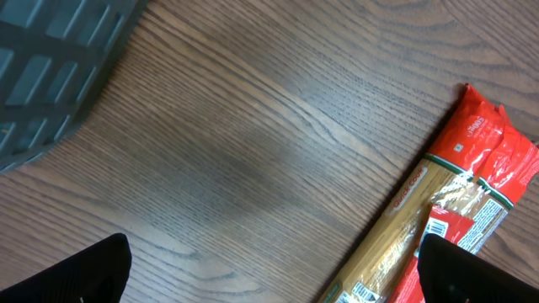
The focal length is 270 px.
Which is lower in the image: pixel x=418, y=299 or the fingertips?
pixel x=418, y=299
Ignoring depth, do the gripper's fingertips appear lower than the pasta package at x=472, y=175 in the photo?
yes
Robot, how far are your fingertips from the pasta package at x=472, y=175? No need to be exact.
8 in
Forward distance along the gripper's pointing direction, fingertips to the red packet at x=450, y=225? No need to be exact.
4 in
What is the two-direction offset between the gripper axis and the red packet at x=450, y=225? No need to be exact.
right: 5 in; down: 3 in
